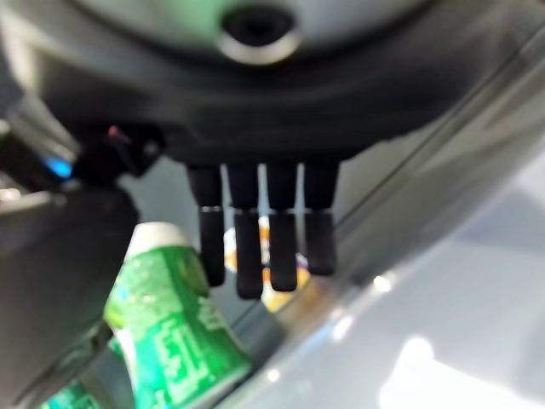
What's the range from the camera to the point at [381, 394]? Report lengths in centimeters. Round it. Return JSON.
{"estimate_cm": 6}
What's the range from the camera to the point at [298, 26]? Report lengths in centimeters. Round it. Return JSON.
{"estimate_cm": 4}
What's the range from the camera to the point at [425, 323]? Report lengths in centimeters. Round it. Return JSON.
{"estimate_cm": 6}
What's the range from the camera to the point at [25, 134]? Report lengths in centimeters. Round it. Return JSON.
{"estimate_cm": 5}
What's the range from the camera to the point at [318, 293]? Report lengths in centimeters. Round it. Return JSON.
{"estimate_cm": 13}
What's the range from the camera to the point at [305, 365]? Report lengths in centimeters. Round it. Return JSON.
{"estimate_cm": 8}
